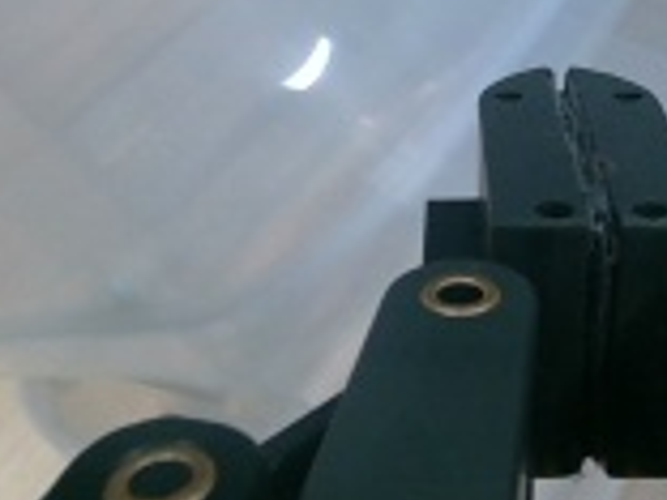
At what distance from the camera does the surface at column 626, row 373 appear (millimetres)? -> I'd say 86 millimetres.
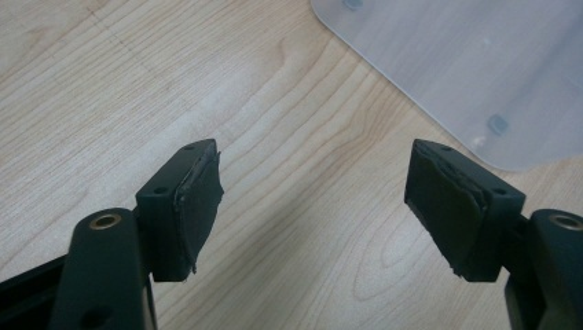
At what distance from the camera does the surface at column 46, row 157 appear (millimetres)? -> I'd say 148 millimetres.
